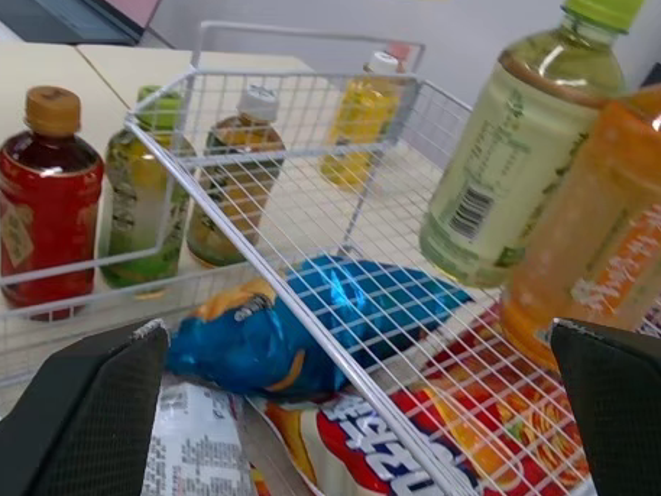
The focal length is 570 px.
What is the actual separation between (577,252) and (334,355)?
0.416ft

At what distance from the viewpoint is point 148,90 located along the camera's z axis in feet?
1.219

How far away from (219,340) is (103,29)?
103.4cm

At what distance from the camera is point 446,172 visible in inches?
12.70

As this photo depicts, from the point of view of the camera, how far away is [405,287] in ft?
1.216

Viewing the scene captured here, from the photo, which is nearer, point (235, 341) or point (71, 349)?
point (71, 349)

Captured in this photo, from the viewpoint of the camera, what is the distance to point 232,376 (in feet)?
1.083

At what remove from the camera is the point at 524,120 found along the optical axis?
274 millimetres

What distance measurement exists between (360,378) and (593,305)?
12.7 cm

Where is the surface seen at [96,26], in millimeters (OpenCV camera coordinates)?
(-471, -444, 1151)

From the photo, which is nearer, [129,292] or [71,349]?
[71,349]

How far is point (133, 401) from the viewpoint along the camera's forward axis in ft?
0.267

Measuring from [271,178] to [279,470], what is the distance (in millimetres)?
225

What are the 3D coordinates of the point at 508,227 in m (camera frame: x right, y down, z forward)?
(0.094, -0.010, 0.302)

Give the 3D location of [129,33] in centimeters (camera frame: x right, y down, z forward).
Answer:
(-41.3, -43.9, 117.9)

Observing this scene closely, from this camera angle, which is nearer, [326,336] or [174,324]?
[326,336]

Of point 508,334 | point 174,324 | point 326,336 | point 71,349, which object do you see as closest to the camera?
point 71,349

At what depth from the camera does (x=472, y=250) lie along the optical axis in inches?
12.42

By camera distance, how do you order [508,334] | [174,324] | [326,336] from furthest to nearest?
[174,324]
[508,334]
[326,336]

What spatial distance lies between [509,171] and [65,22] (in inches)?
43.66

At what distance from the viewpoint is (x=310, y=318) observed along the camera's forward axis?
22.8cm

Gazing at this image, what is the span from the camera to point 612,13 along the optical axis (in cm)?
25.6

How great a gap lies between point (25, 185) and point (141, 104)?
98 millimetres
